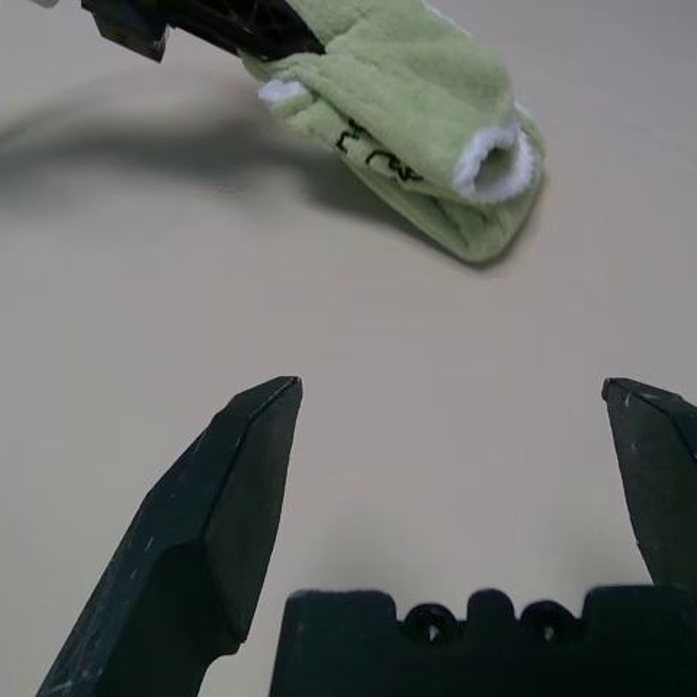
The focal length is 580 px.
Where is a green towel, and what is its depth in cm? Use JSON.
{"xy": [413, 100], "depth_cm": 26.5}
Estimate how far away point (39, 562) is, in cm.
16.5
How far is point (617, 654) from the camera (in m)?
0.06
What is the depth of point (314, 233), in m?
0.29
